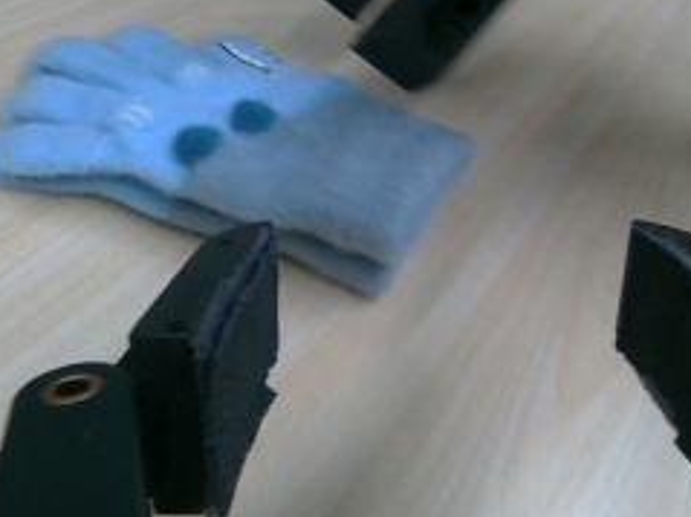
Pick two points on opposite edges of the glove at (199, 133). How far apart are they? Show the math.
Actual size ≈ 13.4 cm
Edges: (21, 81), (437, 204)
Size in pixels = √((437 − 21)² + (204 − 81)²) = 434 px
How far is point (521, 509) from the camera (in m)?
0.16
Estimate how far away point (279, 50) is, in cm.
24.8
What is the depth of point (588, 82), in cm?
29.3
